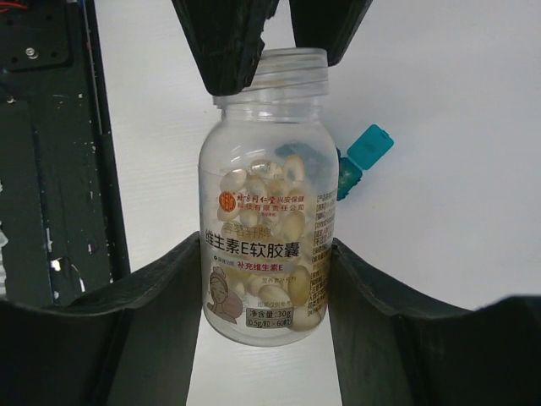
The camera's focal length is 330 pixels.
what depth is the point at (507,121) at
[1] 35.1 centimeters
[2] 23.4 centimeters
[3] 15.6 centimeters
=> 1
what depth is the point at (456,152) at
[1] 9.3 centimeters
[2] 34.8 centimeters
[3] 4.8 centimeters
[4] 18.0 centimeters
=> 2
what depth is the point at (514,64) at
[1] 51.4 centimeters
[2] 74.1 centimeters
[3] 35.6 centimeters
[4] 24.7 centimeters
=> 3
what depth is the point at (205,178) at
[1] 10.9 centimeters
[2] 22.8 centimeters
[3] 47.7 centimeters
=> 1
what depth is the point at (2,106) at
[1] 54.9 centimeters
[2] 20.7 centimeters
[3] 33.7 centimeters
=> 3
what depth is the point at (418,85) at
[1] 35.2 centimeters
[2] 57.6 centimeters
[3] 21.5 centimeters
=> 1
